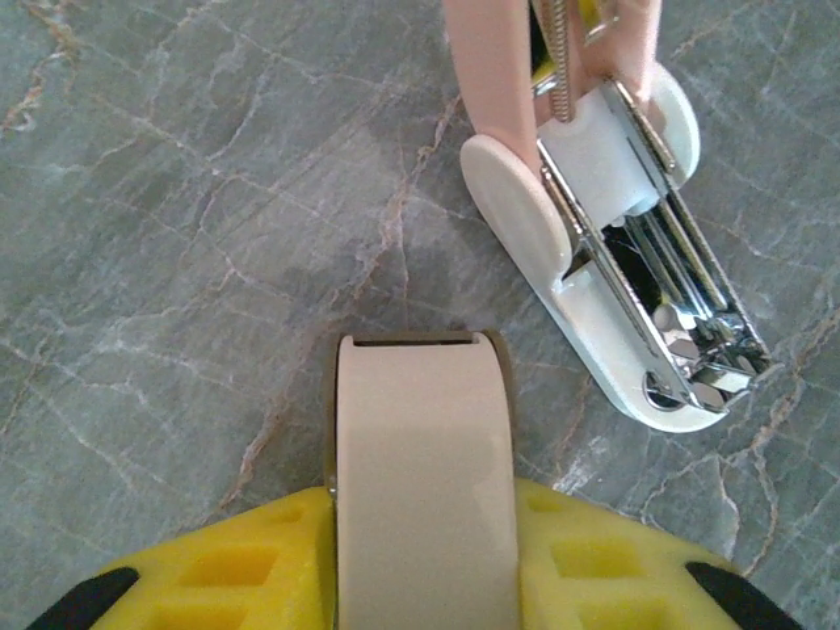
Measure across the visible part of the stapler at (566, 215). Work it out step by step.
Actual size ≈ 3.1 cm
Endpoints: (498, 237), (687, 178)
Apparent size = √((687 − 498)² + (237 − 178)²) = 198 px
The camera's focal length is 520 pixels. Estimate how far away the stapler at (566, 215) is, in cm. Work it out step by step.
Depth = focal length × actual size / apparent size = 520 × 3.1 / 198 = 8.1 cm
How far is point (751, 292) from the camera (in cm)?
10.2
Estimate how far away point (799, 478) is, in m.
0.104
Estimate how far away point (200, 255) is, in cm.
9.2
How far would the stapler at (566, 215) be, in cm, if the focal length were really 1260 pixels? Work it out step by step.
Depth = focal length × actual size / apparent size = 1260 × 3.1 / 198 = 19.7 cm
